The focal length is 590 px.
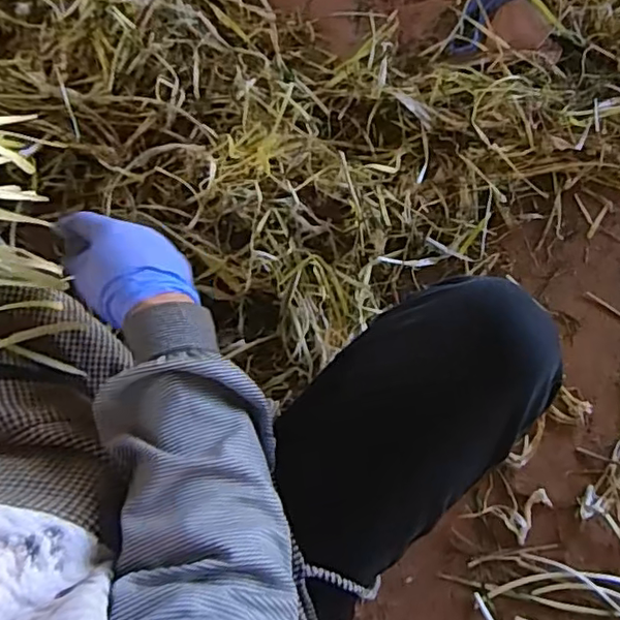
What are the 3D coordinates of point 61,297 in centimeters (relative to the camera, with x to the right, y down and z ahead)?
(-19.6, -1.3, 55.3)

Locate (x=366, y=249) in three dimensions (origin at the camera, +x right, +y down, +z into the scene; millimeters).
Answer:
(83, -83, 793)

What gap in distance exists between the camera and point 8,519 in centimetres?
35.5

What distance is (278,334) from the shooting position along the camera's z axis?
0.804 meters

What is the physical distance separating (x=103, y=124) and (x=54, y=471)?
2.033 feet

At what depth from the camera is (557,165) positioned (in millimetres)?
837

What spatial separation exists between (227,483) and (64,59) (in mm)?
824

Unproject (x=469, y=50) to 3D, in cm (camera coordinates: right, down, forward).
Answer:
(26.2, -42.4, 90.6)

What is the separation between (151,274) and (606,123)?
0.717 m

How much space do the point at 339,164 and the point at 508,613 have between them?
604 mm

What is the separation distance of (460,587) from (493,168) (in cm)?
56.9

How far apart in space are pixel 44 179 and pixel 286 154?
35.1 centimetres

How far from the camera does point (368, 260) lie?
2.608ft

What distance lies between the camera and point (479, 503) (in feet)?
2.367

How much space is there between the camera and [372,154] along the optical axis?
864 millimetres

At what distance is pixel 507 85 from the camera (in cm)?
82.9

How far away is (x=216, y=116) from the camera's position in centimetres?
86.9

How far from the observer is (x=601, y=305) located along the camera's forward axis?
0.778 m
